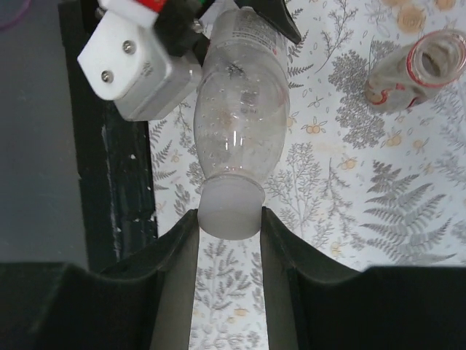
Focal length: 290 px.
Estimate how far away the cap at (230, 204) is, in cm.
14.5
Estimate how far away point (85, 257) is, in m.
0.445
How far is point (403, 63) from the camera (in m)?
0.233
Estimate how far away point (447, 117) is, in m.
0.332
